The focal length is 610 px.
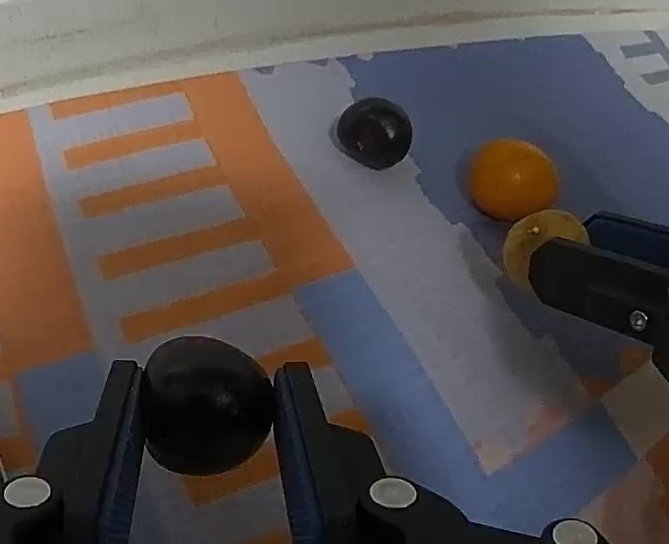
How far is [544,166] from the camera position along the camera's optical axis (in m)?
0.216

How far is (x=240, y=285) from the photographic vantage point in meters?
0.184

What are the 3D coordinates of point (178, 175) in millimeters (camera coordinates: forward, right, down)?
(204, -54, -33)

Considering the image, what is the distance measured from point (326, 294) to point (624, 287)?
0.090 m

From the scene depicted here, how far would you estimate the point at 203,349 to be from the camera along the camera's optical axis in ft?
0.382

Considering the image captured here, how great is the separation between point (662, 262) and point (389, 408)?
9.1cm

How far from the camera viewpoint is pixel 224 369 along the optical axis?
114 mm

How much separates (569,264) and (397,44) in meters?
0.173

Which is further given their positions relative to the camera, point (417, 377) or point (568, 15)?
point (568, 15)

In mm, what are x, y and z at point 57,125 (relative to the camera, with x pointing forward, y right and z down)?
(203, -101, -54)

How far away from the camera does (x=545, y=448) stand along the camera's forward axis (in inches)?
6.83

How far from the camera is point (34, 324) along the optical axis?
0.520 ft

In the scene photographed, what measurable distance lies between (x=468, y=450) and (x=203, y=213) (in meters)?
0.113

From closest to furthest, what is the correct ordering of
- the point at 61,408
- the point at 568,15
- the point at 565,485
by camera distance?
the point at 61,408, the point at 565,485, the point at 568,15

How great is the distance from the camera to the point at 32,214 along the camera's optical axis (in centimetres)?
18.1

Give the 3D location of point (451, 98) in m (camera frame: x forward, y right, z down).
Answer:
(0.269, 0.056, -0.078)

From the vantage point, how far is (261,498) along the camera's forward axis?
146 millimetres

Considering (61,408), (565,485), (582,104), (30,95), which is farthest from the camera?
(582,104)

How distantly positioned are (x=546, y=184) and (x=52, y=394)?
180 mm

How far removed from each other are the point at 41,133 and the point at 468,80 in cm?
19.6

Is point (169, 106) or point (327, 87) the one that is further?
point (327, 87)

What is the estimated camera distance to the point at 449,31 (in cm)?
30.7
